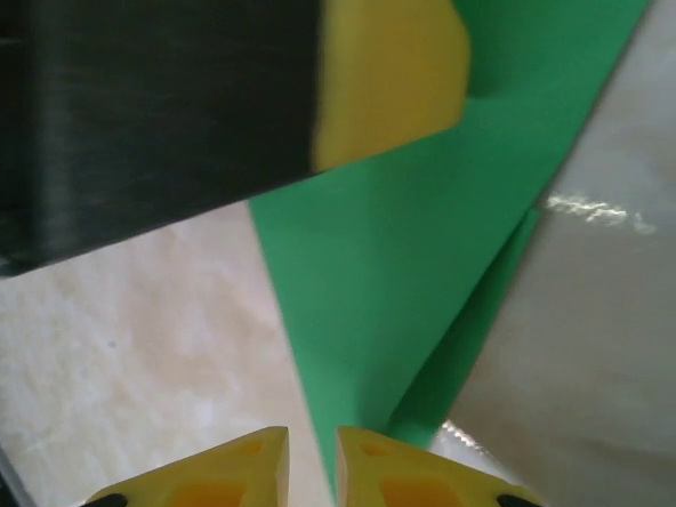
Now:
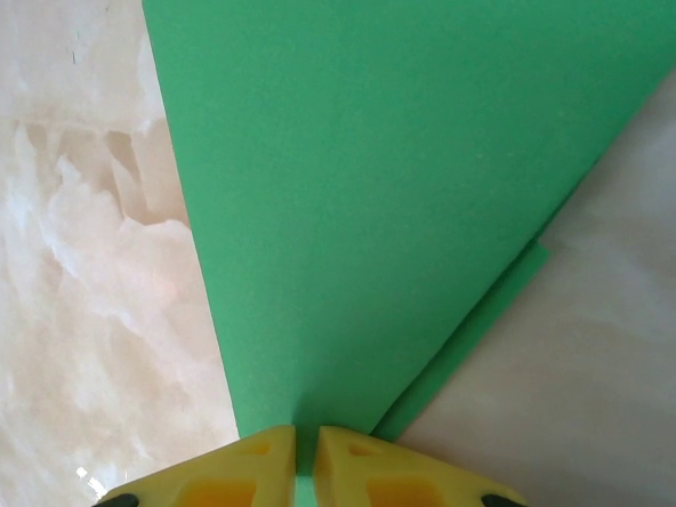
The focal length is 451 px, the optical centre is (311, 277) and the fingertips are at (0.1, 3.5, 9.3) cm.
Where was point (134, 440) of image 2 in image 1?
[229, 377]
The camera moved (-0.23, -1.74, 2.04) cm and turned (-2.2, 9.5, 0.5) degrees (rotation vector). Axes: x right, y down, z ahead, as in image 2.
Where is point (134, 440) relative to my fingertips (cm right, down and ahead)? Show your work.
Match in image 1: (229, 377)
Lens distortion: small
With the camera's turn undone = (229, 377) rotated by (2.2, -9.5, -0.5) degrees = (150, 364)
Shift in y = 364 - 440 = -76 px
Pixels from centre = 364 - 277 = 87 px
Depth = (focal length × move down - pixels from centre × move ahead) / shift = (451 × (-1.74) - 87 × 2.04) / (-76) = (-784.74 - 177.48) / (-76) = -962.22 / (-76) = 12.7 cm
Right of the camera = (x - centre x) × depth / focal length = (134 - 311) × 12.7 / 451 = -5.0 cm
Down from the camera = (y - centre y) × depth / focal length = (440 - 277) × 12.7 / 451 = 4.6 cm
Offset = (right, down, depth) - fingertips = (-5.0, 4.6, 12.7) - (0.1, 3.5, 9.3) = (-5.1, 1.1, 3.4) cm
Between the fingers? no
